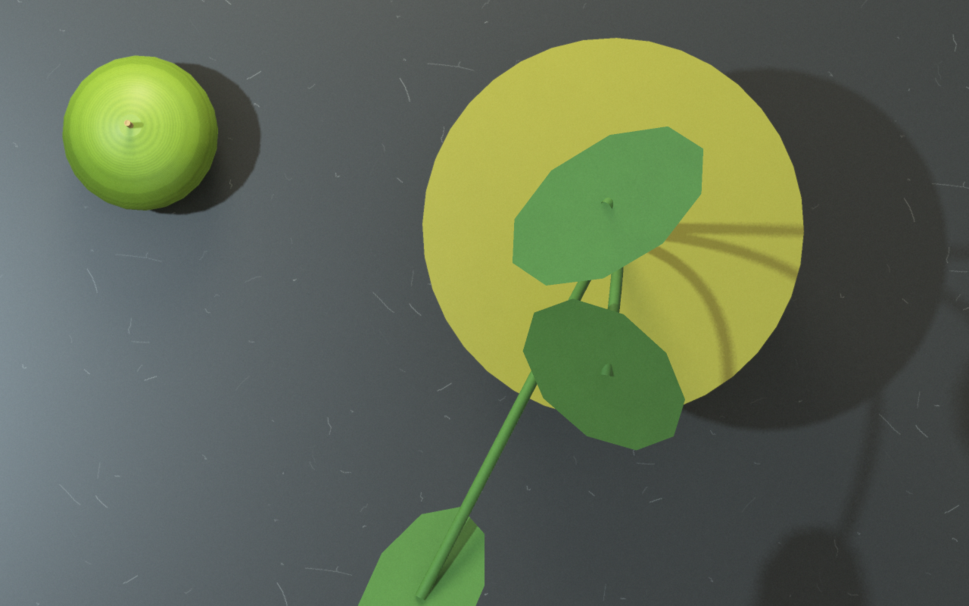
What is the Euclidean distance between the surface at x=546, y=48 and the surface at x=565, y=122? In meters, please. Round it. Answer in a sentence.
Answer:
The Euclidean distance from the surface at x=546, y=48 to the surface at x=565, y=122 measures 0.14 metres.
How far does the camera sit from the surface at x=477, y=103? In meters, please. Round it. Answer in a sentence.
Answer:
The depth at the surface at x=477, y=103 is 1.09 metres.
Tell me the distance from the viewpoint to the surface at x=780, y=197. In meters, please. Round it. Answer in a sentence.
Answer:
The camera's distance to the surface at x=780, y=197 comes out to 1.09 metres.
Is the surface at x=546, y=48 less than 0.7 metres from the camera? Yes or no?
Answer:
No
how far apart the surface at x=541, y=435 and the surface at x=780, y=197
In meters, please. Round it. Answer in a sentence.
Answer:
The direct distance between the surface at x=541, y=435 and the surface at x=780, y=197 works out to 0.19 metres.
camera to the surface at x=399, y=286 distance pls
In meters, please. Round it. Answer in a sentence.
Answer:
Looking through the camera, the surface at x=399, y=286 is about 1.22 metres away.
What depth would a depth sensor at the camera report for the surface at x=541, y=435? In meters, please. Round it. Answer in a sentence.
Answer:
The surface at x=541, y=435 sits 1.22 metres from the camera.
I want to know how far the surface at x=565, y=122 is from the camera. In meters, please. Round it. Answer in a sentence.
Answer:
From where the picture was taken, the surface at x=565, y=122 is about 1.09 metres away.
